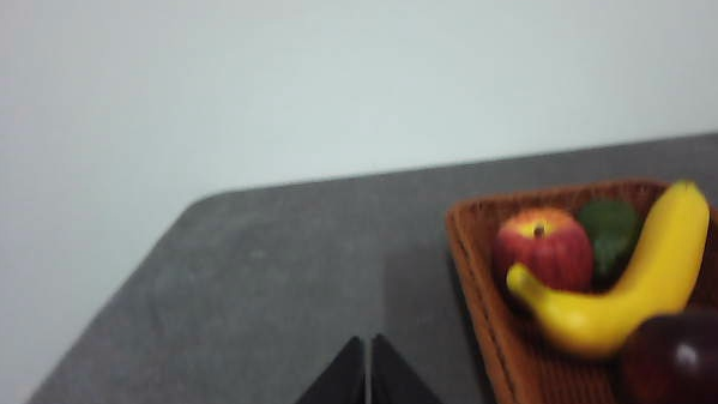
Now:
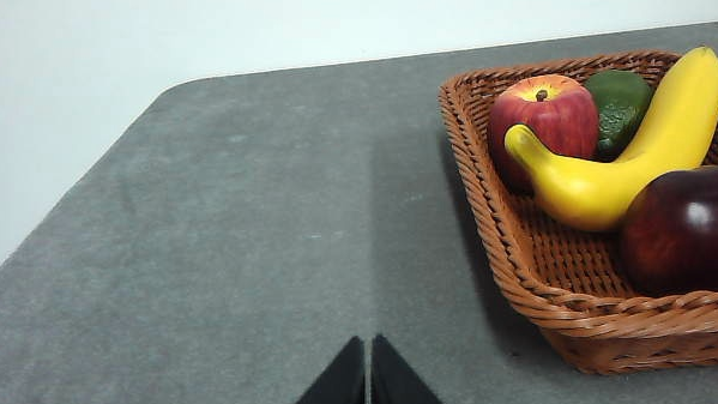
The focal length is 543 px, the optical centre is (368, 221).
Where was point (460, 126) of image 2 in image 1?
[465, 255]
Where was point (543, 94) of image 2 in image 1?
[540, 230]
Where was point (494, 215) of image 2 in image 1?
[499, 353]
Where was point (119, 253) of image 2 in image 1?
[148, 376]
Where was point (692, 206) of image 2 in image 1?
[681, 351]
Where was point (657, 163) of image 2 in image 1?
[649, 297]
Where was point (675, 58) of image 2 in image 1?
[661, 188]
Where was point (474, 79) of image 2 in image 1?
[477, 206]
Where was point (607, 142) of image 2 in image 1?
[602, 268]
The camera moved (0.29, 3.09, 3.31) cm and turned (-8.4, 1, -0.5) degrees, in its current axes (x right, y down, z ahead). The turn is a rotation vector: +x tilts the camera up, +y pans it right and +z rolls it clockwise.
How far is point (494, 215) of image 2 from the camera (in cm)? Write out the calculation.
In image 1: (499, 353)
Lens distortion: small
Without the rotation = (499, 353) rotated by (8.4, -1, 0.5) degrees = (485, 272)
Parallax in y = 272 - 215 = 57 px
Pixels from centre = 272 - 221 = 51 px
Depth = (focal length * move down - pixels from centre * move ahead) / parallax = (543 * 3.09 - 51 * 3.31) / 57 = (1677.87 - 168.81) / 57 = 1509.06 / 57 = 26.5 cm
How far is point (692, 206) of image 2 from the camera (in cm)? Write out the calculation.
In image 1: (681, 351)
Lens distortion: small
Without the rotation = (681, 351) rotated by (8.4, -1, 0.5) degrees = (660, 271)
Parallax in y = 271 - 206 = 65 px
Pixels from centre = 271 - 221 = 50 px
Depth = (focal length * move down - pixels from centre * move ahead) / parallax = (543 * 3.09 - 50 * 3.31) / 65 = (1677.87 - 165.5) / 65 = 1512.37 / 65 = 23.3 cm
